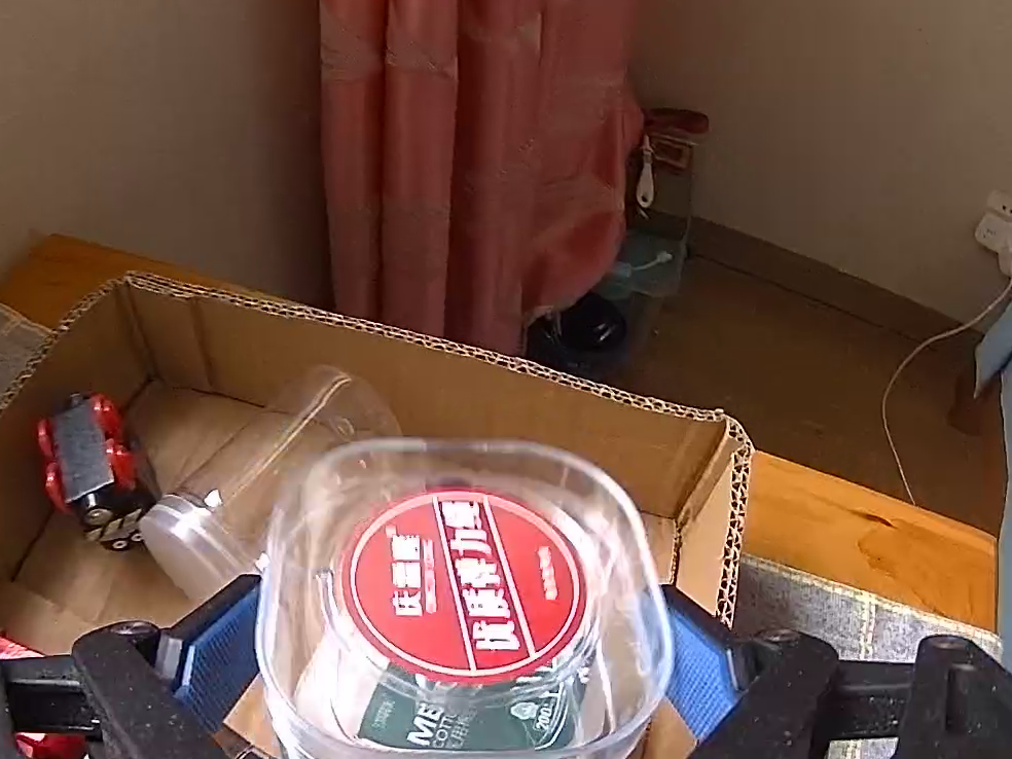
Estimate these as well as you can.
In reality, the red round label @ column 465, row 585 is 4 cm wide.
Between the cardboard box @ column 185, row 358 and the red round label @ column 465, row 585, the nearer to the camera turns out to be the red round label.
